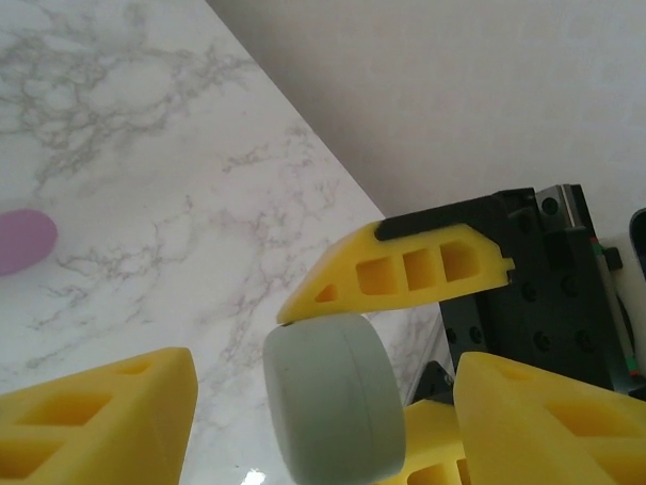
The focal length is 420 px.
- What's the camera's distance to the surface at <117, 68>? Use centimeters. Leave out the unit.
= 45.6
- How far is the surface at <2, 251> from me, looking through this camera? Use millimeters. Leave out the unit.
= 297
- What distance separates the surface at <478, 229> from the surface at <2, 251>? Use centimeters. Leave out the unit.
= 33.0
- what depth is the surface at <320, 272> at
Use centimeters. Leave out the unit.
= 11.4
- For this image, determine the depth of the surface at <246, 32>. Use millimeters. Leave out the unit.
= 678
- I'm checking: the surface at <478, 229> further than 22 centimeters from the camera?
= no
